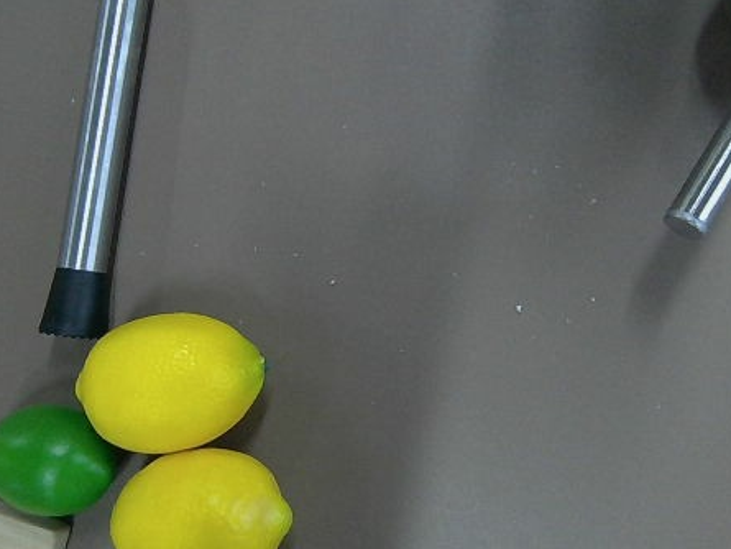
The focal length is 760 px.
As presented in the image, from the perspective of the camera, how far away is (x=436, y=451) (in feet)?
1.264

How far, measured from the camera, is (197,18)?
1.382 ft

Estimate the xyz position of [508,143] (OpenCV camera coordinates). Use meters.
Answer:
(0.074, -0.067, 0.391)

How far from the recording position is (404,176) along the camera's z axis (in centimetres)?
39.8

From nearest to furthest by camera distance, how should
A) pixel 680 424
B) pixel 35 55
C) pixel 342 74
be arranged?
pixel 680 424 → pixel 342 74 → pixel 35 55

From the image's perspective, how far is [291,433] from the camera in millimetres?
397

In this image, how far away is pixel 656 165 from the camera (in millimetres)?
379

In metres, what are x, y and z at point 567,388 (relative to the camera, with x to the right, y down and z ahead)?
(0.101, 0.057, 0.378)

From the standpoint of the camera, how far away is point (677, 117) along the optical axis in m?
0.379

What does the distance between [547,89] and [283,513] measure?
0.813ft

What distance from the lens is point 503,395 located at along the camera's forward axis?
0.382 m

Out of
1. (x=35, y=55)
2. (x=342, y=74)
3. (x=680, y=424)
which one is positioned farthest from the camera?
(x=35, y=55)

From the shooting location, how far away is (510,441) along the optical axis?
380 millimetres

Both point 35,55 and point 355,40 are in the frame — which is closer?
point 355,40

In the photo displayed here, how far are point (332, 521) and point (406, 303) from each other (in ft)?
0.390

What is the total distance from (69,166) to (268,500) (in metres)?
0.216

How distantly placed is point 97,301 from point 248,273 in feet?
0.259

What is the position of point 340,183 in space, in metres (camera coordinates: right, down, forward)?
(-0.013, -0.048, 0.403)

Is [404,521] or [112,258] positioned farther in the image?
[112,258]

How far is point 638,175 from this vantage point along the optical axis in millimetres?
380

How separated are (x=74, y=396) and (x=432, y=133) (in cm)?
23.9

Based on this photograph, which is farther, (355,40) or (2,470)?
(355,40)

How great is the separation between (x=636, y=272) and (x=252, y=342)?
0.641ft
